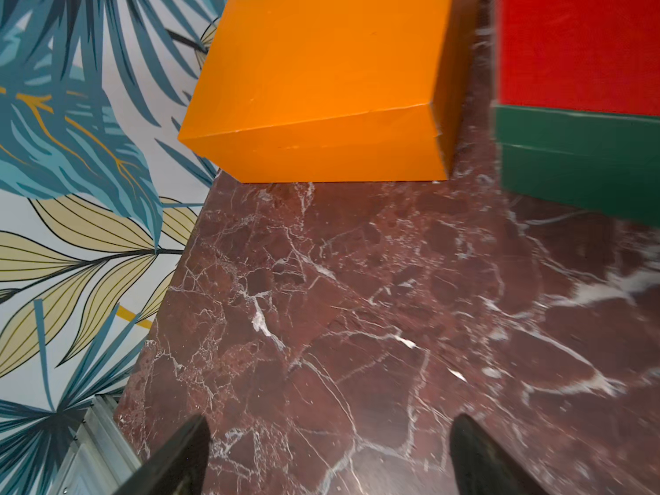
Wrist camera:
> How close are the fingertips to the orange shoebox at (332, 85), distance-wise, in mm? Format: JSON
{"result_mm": 280}
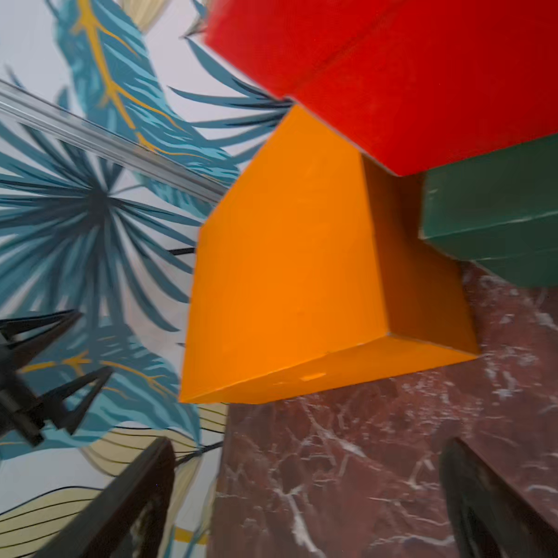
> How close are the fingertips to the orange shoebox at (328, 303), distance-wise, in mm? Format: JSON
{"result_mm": 131}
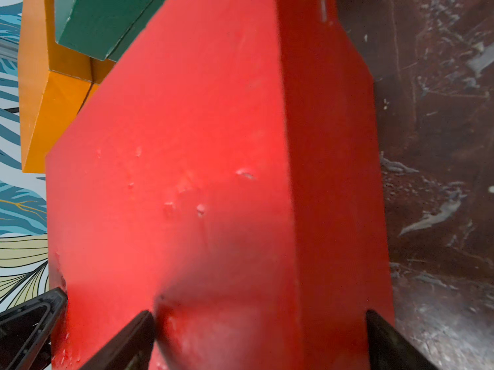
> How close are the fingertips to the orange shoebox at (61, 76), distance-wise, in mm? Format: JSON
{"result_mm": 326}
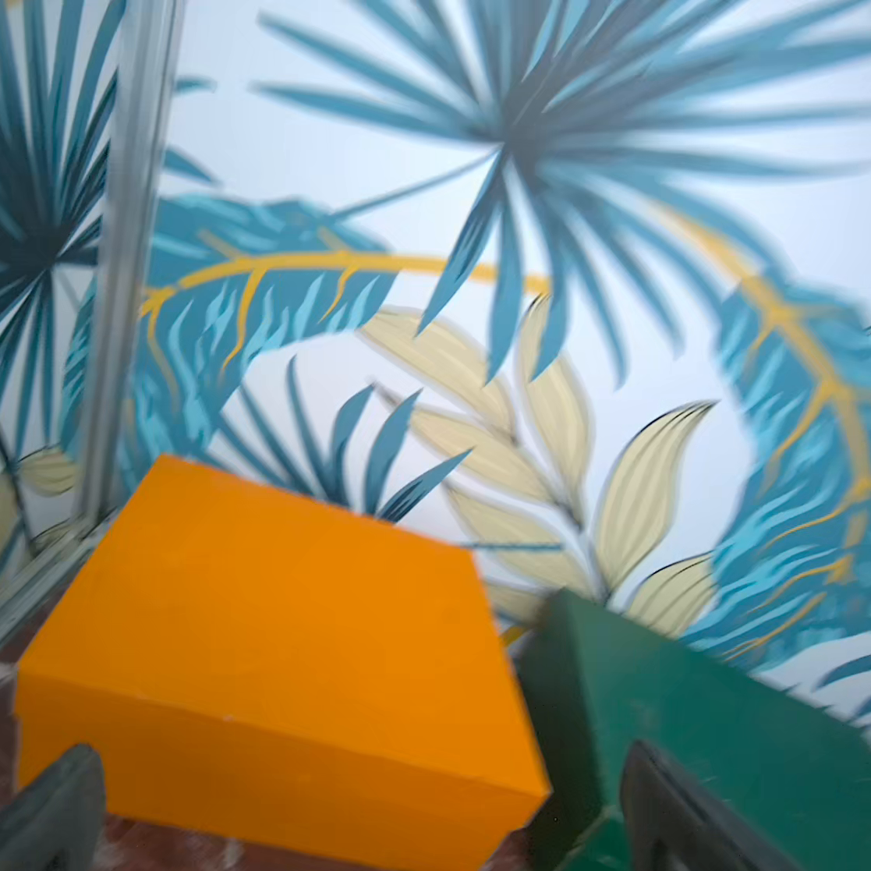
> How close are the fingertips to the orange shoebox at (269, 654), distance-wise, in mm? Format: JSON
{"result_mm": 280}
